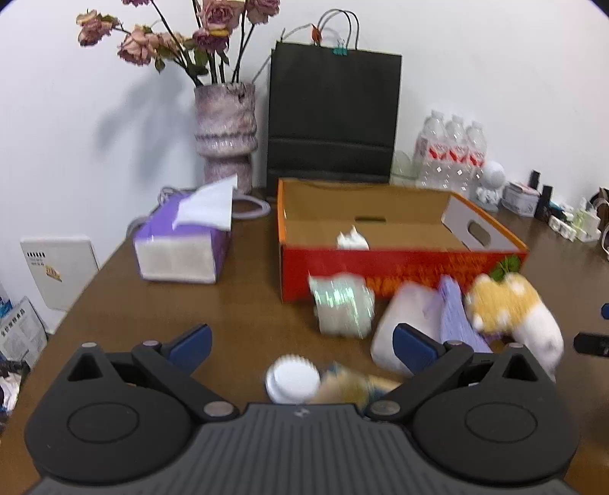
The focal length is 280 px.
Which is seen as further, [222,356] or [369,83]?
[369,83]

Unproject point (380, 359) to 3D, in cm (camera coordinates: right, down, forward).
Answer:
(6.4, 8.6, 22.1)

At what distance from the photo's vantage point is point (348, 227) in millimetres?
469

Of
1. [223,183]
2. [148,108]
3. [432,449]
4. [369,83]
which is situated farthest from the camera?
[148,108]

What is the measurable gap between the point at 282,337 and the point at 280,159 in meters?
0.377

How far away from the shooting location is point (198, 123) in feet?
1.587

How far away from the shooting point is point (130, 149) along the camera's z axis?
591mm

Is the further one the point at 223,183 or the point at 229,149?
the point at 229,149

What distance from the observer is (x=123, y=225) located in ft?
2.279

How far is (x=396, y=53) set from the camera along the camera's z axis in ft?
1.682

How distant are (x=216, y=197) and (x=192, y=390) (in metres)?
0.304

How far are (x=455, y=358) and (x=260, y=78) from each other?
0.630 m

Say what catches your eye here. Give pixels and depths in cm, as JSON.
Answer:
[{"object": "table", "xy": [244, 305], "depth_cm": 29.5}, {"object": "box", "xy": [404, 267], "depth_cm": 27.6}, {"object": "white-capped bottle", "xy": [293, 379], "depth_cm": 19.1}]

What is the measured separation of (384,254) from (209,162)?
16.69 inches

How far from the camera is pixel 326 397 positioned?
0.181 m

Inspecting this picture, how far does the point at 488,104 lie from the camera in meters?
0.566

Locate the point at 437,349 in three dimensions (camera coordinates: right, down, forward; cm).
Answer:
(5.1, 3.6, 9.6)

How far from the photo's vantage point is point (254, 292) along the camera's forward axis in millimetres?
314
